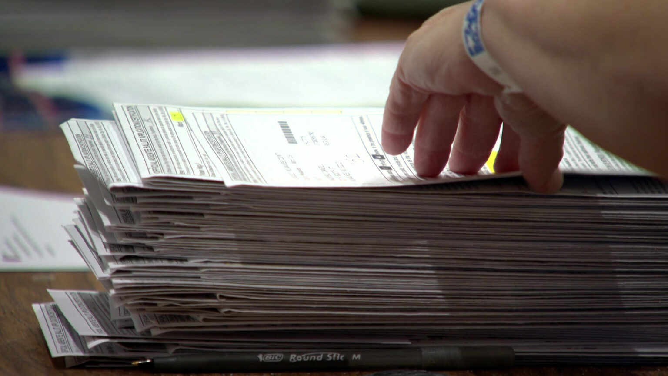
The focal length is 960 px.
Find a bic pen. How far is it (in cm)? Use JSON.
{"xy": [338, 359], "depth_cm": 37.2}
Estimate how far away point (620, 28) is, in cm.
28.3
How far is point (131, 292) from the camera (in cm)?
35.7
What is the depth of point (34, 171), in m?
0.555
